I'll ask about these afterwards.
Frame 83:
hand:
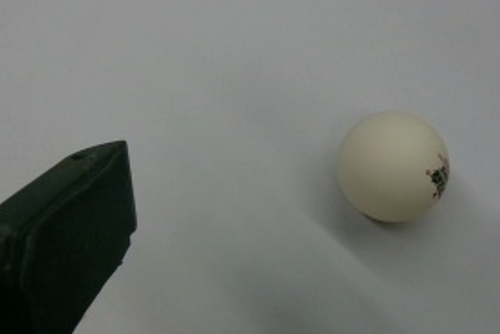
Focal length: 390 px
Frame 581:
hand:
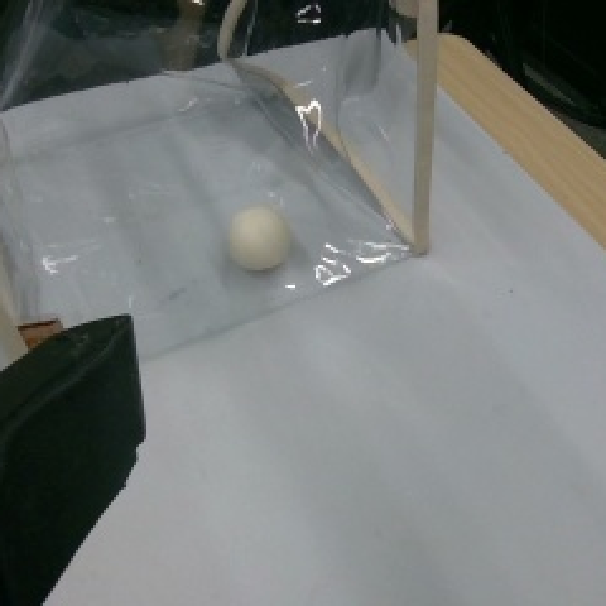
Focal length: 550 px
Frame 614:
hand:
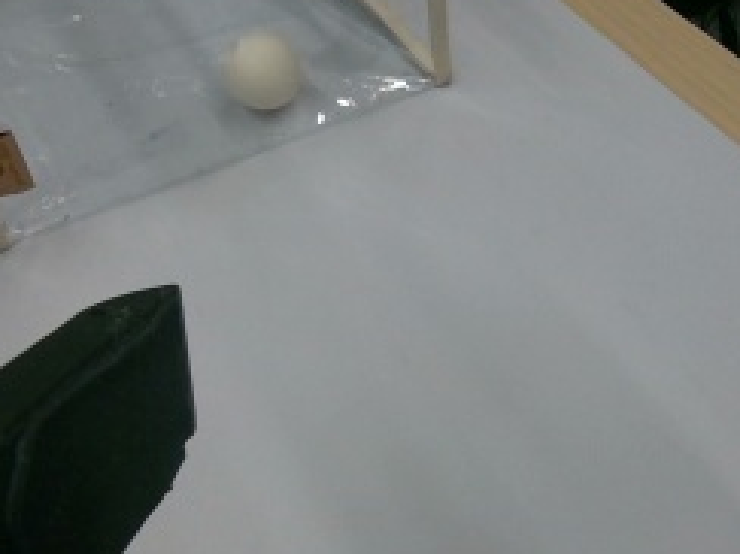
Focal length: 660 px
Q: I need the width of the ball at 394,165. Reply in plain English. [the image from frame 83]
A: A grasp on the ball at 394,165 requires a jaw opening of about 0.037 m.
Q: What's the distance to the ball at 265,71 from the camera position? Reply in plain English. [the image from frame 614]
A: Seen from the camera, the ball at 265,71 lies at a depth of 0.338 m.
